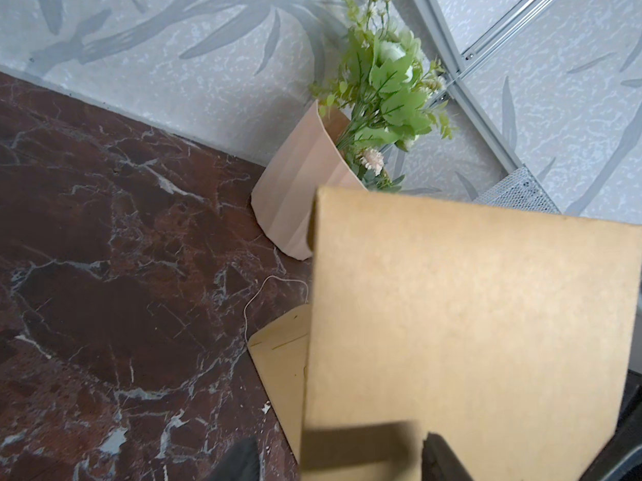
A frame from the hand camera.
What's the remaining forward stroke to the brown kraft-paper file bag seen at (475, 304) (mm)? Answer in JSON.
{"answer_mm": 30}
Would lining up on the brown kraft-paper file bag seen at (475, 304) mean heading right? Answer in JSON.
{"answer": true}
